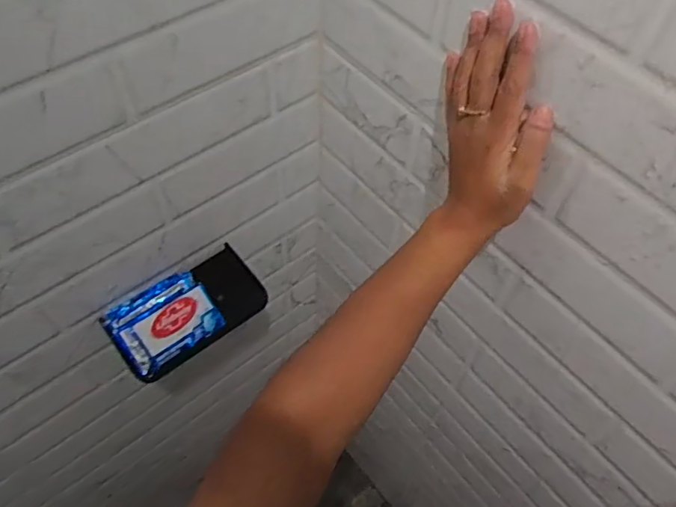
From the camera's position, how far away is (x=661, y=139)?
35.7 centimetres

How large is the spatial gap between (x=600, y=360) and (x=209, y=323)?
409 mm

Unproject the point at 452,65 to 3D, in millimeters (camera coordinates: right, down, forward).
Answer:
(91, -149, 455)

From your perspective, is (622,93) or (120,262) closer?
(622,93)

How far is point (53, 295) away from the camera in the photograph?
569 mm

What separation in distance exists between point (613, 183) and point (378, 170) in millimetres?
280

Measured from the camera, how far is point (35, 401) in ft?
2.18

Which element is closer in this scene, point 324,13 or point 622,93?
point 622,93

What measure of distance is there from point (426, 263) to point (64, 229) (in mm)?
327

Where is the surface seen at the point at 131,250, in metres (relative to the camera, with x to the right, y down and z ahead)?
(-0.216, -0.003, 0.604)

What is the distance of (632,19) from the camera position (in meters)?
0.33

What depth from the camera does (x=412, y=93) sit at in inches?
20.42

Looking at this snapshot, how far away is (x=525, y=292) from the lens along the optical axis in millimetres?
543

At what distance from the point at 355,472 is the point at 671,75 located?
4.171 ft

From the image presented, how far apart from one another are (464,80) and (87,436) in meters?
0.68

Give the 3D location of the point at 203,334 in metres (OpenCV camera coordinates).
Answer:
(-0.154, 0.093, 0.658)

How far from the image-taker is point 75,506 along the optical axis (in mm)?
912

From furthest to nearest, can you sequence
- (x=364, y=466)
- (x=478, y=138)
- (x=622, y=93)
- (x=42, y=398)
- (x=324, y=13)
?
(x=364, y=466) → (x=42, y=398) → (x=324, y=13) → (x=478, y=138) → (x=622, y=93)

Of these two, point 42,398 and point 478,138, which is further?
point 42,398

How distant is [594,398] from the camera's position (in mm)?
549

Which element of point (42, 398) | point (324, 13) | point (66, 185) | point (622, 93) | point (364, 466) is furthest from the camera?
point (364, 466)

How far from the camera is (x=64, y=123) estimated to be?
46.5 cm

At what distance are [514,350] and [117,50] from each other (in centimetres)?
48.9
